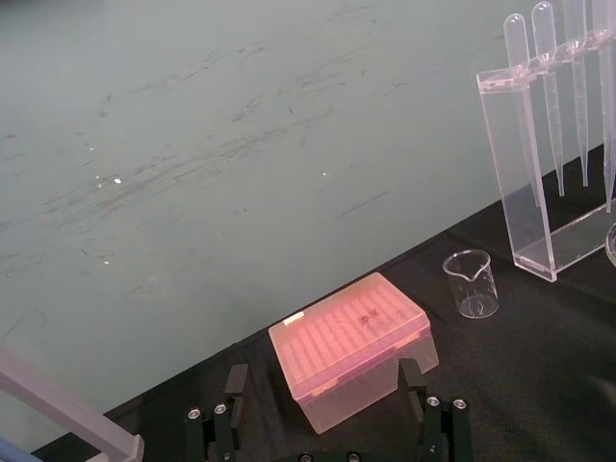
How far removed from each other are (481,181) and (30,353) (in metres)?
0.887

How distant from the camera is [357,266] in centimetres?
75.4

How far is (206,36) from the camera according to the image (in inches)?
21.96

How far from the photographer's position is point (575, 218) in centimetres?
39.3

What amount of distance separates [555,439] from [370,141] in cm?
54.1

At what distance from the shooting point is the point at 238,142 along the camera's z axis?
2.023 ft

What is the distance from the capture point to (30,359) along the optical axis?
2.064 ft

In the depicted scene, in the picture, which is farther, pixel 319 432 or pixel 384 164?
pixel 384 164

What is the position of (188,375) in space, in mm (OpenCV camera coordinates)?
(-152, 178, 468)

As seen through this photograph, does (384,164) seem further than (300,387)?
Yes

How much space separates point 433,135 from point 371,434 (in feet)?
1.901

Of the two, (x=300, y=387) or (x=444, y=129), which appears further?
(x=444, y=129)

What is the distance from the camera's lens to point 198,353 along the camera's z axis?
71.2 cm

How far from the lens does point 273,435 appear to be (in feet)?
1.056

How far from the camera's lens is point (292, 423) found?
12.84 inches

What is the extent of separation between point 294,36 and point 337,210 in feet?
0.981

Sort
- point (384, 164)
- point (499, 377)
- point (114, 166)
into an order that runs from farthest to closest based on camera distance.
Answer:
point (384, 164)
point (114, 166)
point (499, 377)

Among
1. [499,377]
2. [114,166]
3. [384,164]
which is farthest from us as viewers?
[384,164]

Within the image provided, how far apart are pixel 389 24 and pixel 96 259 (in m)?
0.613

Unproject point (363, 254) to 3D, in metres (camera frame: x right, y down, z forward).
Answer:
(0.102, 0.046, 0.750)

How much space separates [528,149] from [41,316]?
0.712 m

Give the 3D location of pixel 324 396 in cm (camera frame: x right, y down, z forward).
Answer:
(1.0, 12.5, 28.8)

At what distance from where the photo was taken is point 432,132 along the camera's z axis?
716 mm
